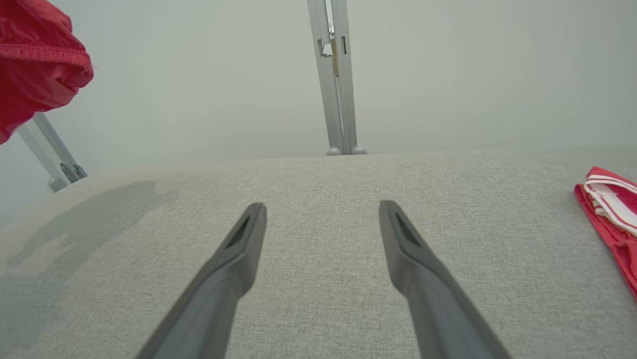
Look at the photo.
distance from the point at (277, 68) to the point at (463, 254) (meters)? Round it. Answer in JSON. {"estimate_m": 0.59}
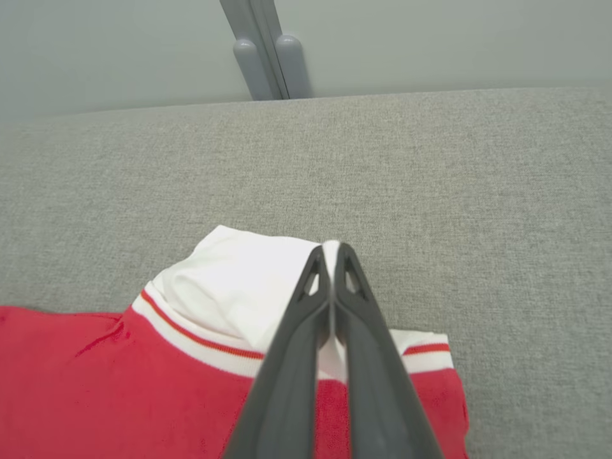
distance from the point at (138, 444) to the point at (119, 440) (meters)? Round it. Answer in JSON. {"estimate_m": 0.01}
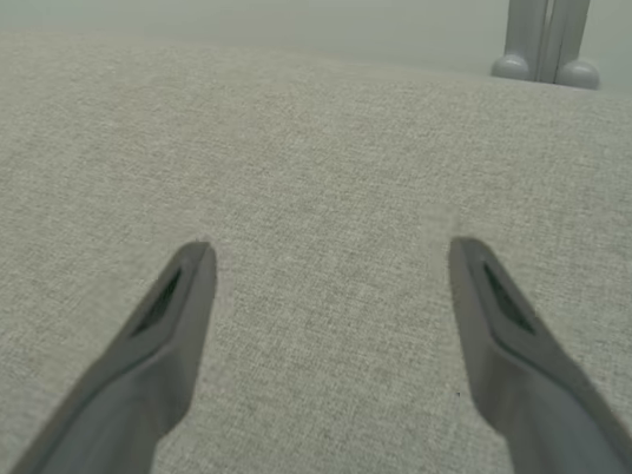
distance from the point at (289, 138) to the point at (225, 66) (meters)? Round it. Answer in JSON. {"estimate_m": 0.12}
